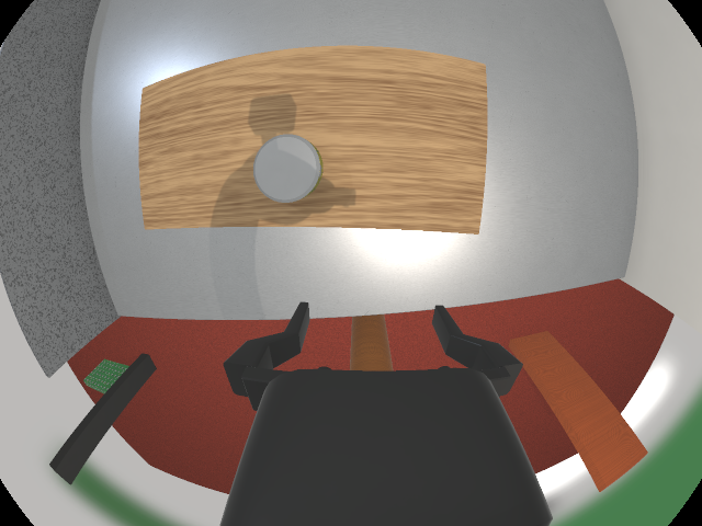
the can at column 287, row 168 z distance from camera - 28.3 cm.
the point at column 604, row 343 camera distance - 147.7 cm.
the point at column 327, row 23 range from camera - 24.2 cm.
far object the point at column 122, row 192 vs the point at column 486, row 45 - The point at column 122, row 192.
